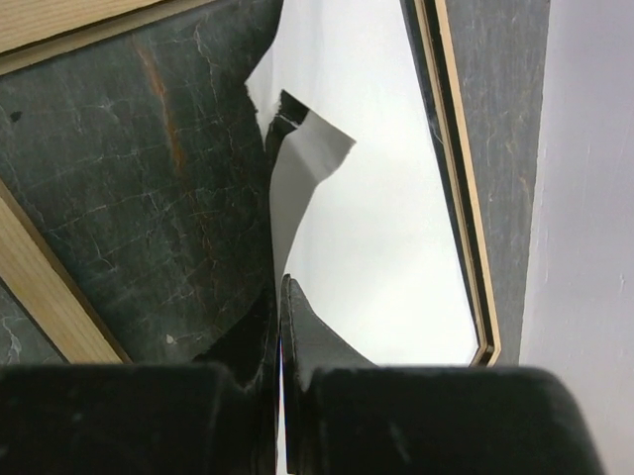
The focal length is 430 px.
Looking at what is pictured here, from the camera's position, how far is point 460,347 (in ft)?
1.482

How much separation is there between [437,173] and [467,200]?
4.3 centimetres

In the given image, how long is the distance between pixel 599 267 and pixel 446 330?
29.1 cm

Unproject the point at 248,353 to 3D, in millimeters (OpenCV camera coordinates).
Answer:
(-13, 22, 82)

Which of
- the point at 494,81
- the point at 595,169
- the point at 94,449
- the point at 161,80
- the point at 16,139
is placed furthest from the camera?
the point at 595,169

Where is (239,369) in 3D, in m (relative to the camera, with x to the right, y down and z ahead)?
(-0.013, 0.023, 0.073)

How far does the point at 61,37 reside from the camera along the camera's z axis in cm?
14.9

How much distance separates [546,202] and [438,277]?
0.306m

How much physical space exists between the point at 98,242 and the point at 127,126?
50mm

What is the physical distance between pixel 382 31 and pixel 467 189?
0.161 m

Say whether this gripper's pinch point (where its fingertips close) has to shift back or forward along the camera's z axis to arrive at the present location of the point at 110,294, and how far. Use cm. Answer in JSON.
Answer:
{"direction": "forward", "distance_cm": 2.6}

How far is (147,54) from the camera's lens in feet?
0.584

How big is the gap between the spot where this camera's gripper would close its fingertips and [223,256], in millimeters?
79

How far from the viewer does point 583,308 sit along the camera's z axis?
594 millimetres

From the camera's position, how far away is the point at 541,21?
55.2cm

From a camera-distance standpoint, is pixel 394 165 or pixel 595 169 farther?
pixel 595 169

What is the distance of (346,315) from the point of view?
302 millimetres

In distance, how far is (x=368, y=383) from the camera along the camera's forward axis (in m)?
0.034

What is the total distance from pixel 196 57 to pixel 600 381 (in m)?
0.640

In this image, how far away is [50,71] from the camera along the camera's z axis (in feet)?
0.494

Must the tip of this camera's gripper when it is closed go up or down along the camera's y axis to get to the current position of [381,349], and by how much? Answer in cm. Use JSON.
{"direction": "down", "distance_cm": 7.2}

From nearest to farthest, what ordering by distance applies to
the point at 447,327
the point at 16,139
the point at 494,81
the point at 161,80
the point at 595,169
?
the point at 16,139, the point at 161,80, the point at 447,327, the point at 494,81, the point at 595,169

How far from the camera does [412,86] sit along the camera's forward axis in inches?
13.11

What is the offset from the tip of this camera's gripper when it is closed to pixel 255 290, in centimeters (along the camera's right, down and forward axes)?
(-2.2, 1.2, 8.9)

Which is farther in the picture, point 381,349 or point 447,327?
point 447,327

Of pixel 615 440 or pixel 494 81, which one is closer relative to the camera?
pixel 494 81

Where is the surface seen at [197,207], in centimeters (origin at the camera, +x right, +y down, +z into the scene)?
(-5.8, -1.5, 20.4)
